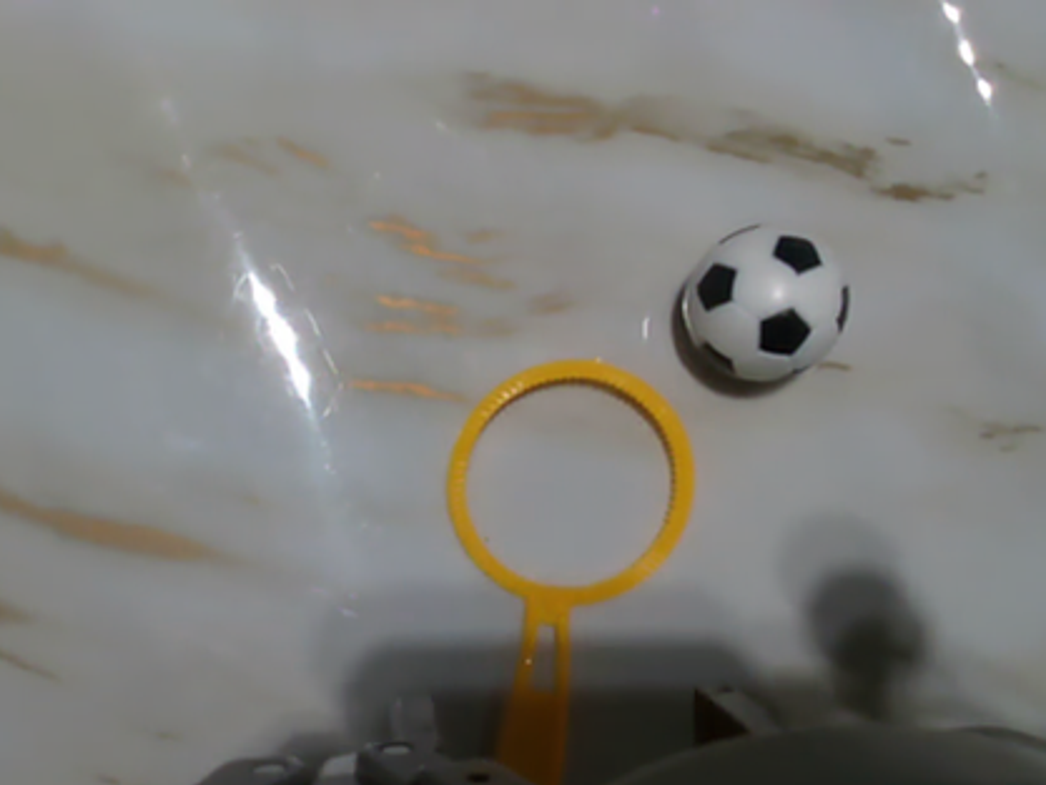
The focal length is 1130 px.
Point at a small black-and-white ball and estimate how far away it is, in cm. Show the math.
Position in the image: (763, 292)
Edges: (701, 260), (831, 347)
Apparent size = √((831 − 701)² + (347 − 260)²) = 156 px
Actual size ≈ 3.4 cm
Distance from the camera = focal length × actual size ÷ apparent size = 1130 × 3.4 ÷ 156 = 24.6 cm
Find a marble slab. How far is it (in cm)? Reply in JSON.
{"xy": [56, 287], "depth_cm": 27.5}
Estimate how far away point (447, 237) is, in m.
0.278
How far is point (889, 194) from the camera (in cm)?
28.2
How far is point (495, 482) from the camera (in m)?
0.277
